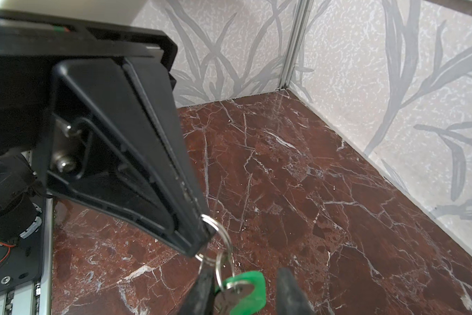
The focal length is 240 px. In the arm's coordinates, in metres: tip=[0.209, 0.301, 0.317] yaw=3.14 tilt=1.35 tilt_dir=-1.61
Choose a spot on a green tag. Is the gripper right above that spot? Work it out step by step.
Green tag: pixel (258, 281)
Spot straight below the gripper: (239, 278)
Gap right in the image ≈ 0.007 m
Gap up in the image ≈ -0.003 m
Image right, in the arm's axes = (cos(yaw), sin(yaw)) = (cos(3.14), sin(3.14)) = (-1.000, 0.002)
Image up, in the arm's axes = (-sin(yaw), cos(yaw)) = (-0.002, -1.000)
Move = gap right × image right + gap up × image up = 0.007 × (-1.000, 0.002) + (-0.003) × (-0.002, -1.000) = (-0.007, 0.003) m
Target = tip + move = (0.209, 0.301) + (-0.007, 0.003) = (0.202, 0.304) m
Length of the move = √((-0.007)² + 0.003²) = 0.008 m
Lined up (within 0.02 m)? 0.008 < 0.02, so yes
